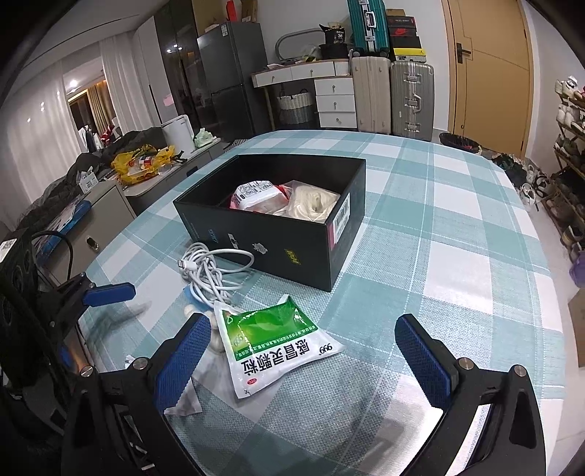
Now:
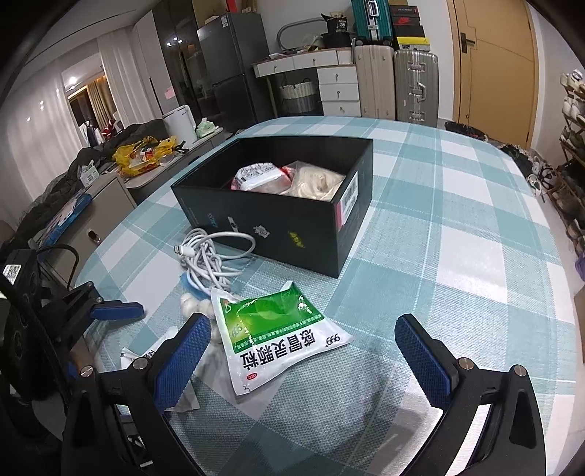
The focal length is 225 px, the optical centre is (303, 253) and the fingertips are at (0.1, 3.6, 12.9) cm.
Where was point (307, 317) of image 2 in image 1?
[302, 328]
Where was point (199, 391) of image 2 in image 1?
[200, 394]
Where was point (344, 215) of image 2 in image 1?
[337, 235]
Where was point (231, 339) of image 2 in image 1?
[233, 348]
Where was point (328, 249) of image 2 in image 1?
[321, 266]
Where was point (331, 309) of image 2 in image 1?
[324, 320]
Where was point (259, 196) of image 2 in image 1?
[257, 215]
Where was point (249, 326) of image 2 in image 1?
[249, 336]
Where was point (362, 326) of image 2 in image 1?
[353, 336]
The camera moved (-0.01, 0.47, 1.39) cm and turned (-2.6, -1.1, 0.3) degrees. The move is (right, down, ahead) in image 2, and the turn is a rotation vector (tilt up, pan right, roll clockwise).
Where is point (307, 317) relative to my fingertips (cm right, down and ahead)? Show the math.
Match in image 1: (302, 328)
Lens distortion: small
Corrected for the turn = (302, 328) rotated by (2.6, 1.1, -0.3) degrees = (307, 317)
Parallax in x = 307 - 307 = 0 px, too small to triangulate
Estimated depth ≈ 14.4 cm
Right of the camera = (x - centre x) · depth / focal length = (307 - 303) · 14.4 / 225 = 0.3 cm
Down from the camera = (y - centre y) · depth / focal length = (317 - 253) · 14.4 / 225 = 4.1 cm
Offset = (right, down, depth) - fingertips = (0.3, 4.1, 14.4) - (0.1, 3.6, 12.9) = (0.2, 0.5, 1.5) cm
Between the fingers? maybe
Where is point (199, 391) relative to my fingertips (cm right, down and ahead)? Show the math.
Match in image 1: (200, 394)
Lens distortion: too large to triangulate
Estimated depth ≈ 12.9 cm
Right of the camera ≈ -7.7 cm
Down from the camera ≈ 10.1 cm
Offset = (right, down, depth) - fingertips = (-7.7, 10.1, 12.9) - (0.1, 3.6, 12.9) = (-7.8, 6.5, 0.0) cm
Between the fingers? no
